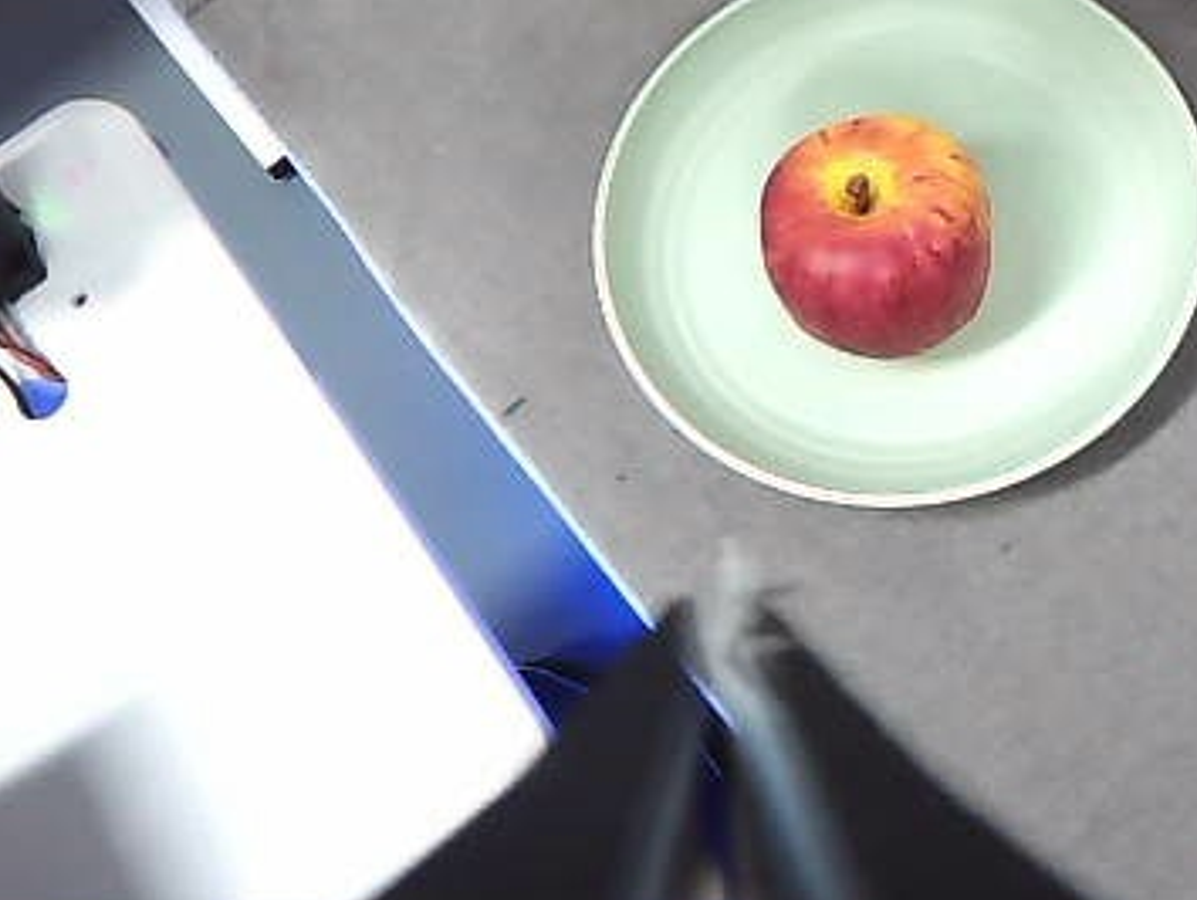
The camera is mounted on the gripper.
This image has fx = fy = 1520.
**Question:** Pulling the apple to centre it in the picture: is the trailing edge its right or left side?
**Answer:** Right.

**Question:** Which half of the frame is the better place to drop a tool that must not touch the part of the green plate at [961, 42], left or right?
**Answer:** Left.

